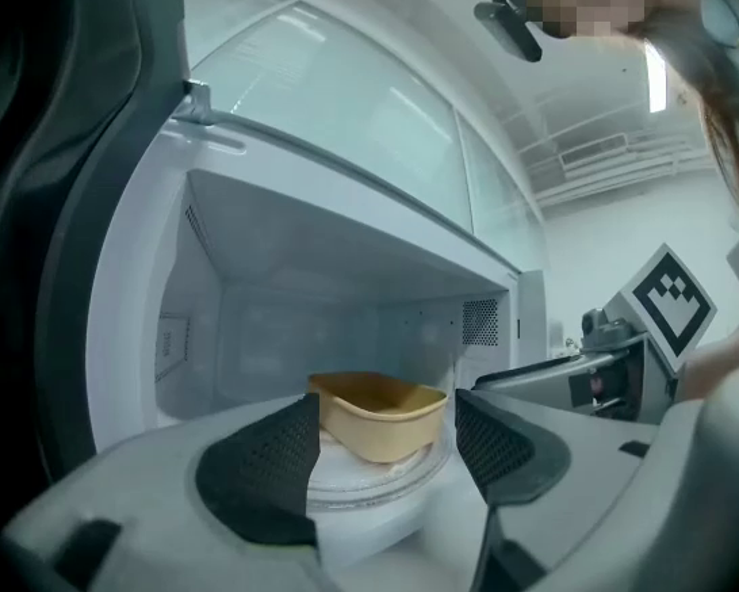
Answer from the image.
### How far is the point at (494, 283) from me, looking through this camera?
188 mm or so.

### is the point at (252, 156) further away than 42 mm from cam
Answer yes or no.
Yes

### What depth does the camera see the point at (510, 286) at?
I'd estimate 208 mm.

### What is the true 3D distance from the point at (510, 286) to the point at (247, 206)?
approx 257 mm

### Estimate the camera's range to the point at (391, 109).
Looks like 613 mm.

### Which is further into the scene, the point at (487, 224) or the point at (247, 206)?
That's the point at (487, 224).

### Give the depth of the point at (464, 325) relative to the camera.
It's about 248 mm away.

